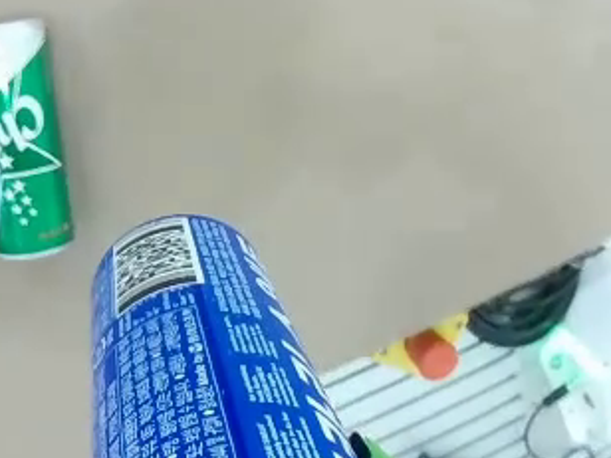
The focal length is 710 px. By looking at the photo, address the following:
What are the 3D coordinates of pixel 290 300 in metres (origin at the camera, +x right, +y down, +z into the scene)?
(-0.010, 0.050, 0.502)

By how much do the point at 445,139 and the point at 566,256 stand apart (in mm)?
154

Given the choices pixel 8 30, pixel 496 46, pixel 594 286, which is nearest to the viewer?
pixel 8 30

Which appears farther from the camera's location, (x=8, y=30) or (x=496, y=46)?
(x=496, y=46)

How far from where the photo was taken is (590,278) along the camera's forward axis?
70.7 centimetres

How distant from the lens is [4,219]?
38.0cm

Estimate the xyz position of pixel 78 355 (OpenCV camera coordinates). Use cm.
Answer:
(-15.5, 8.6, 46.8)

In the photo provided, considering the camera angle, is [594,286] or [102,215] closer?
[102,215]

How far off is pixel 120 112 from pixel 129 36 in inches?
1.86

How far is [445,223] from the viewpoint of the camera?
518mm

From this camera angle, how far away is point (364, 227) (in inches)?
19.69

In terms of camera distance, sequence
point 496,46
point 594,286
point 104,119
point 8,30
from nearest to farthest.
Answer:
point 8,30 < point 104,119 < point 496,46 < point 594,286

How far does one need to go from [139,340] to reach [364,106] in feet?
1.182

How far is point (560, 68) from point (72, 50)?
0.344 metres

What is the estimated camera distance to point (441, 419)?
0.747 m

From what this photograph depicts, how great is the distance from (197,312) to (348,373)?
0.572 m

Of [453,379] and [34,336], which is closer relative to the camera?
[34,336]

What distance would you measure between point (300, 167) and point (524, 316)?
1.125 ft

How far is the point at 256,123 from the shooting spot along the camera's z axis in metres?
0.456

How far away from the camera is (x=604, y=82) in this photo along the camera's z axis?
52.2 cm

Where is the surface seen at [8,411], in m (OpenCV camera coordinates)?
(-0.208, 0.128, 0.464)

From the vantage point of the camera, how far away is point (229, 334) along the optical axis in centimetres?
13.3

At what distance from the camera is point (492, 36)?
1.589 ft
